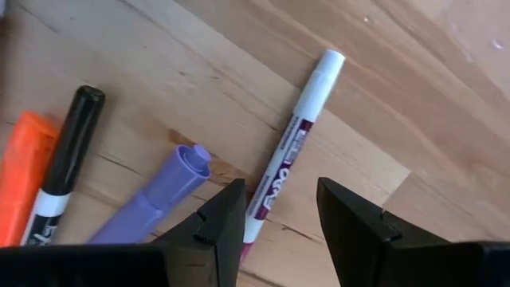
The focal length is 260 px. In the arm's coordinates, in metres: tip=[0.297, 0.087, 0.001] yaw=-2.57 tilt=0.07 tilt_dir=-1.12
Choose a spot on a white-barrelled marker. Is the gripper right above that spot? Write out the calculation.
White-barrelled marker: pixel (288, 153)
Going straight down, the gripper lands at: (281, 187)
Error right in the image ≈ 0.003 m
Error up in the image ≈ 0.015 m
Image right, in the arm's axes = (cos(yaw), sin(yaw)) = (cos(-2.57), sin(-2.57)) = (-0.841, -0.541)
Image up, in the arm's axes = (-sin(yaw), cos(yaw)) = (0.541, -0.841)
Move = error right * image right + error up * image up = 0.003 * (-0.841, -0.541) + 0.015 * (0.541, -0.841) = (0.006, -0.014) m
Target = tip + move = (0.297, 0.087) + (0.006, -0.014) = (0.303, 0.073) m
Distance to move = sqrt(0.006^2 + (-0.014)^2) = 0.015 m
Lined up (within 0.02 m)? 0.015 < 0.02, so yes
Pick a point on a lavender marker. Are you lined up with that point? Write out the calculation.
Lavender marker: pixel (156, 198)
Going straight down, the gripper lands at: (281, 187)
Error right in the image ≈ -0.051 m
Error up in the image ≈ -0.002 m
Image right, in the arm's axes = (cos(yaw), sin(yaw)) = (cos(-2.57), sin(-2.57)) = (-0.841, -0.541)
Image up, in the arm's axes = (-sin(yaw), cos(yaw)) = (0.541, -0.841)
Move = error right * image right + error up * image up = -0.051 * (-0.841, -0.541) + (-0.002) * (0.541, -0.841) = (0.042, 0.029) m
Target = tip + move = (0.297, 0.087) + (0.042, 0.029) = (0.339, 0.116) m
Distance to move = sqrt(0.042^2 + 0.029^2) = 0.051 m
Lined up (within 0.02 m)? 0.051 >= 0.02, so no
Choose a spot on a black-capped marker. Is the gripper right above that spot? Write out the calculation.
Black-capped marker: pixel (68, 155)
Going straight down, the gripper lands at: (281, 187)
Error right in the image ≈ -0.086 m
Error up in the image ≈ 0.015 m
Image right, in the arm's axes = (cos(yaw), sin(yaw)) = (cos(-2.57), sin(-2.57)) = (-0.841, -0.541)
Image up, in the arm's axes = (-sin(yaw), cos(yaw)) = (0.541, -0.841)
Move = error right * image right + error up * image up = -0.086 * (-0.841, -0.541) + 0.015 * (0.541, -0.841) = (0.080, 0.034) m
Target = tip + move = (0.297, 0.087) + (0.080, 0.034) = (0.377, 0.121) m
Distance to move = sqrt(0.080^2 + 0.034^2) = 0.087 m
Lined up (within 0.02 m)? 0.087 >= 0.02, so no
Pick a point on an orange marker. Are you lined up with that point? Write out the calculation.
Orange marker: pixel (17, 172)
Going straight down, the gripper lands at: (281, 187)
Error right in the image ≈ -0.108 m
Error up in the image ≈ 0.008 m
Image right, in the arm's axes = (cos(yaw), sin(yaw)) = (cos(-2.57), sin(-2.57)) = (-0.841, -0.541)
Image up, in the arm's axes = (-sin(yaw), cos(yaw)) = (0.541, -0.841)
Move = error right * image right + error up * image up = -0.108 * (-0.841, -0.541) + 0.008 * (0.541, -0.841) = (0.095, 0.052) m
Target = tip + move = (0.297, 0.087) + (0.095, 0.052) = (0.392, 0.139) m
Distance to move = sqrt(0.095^2 + 0.052^2) = 0.108 m
Lined up (within 0.02 m)? 0.108 >= 0.02, so no
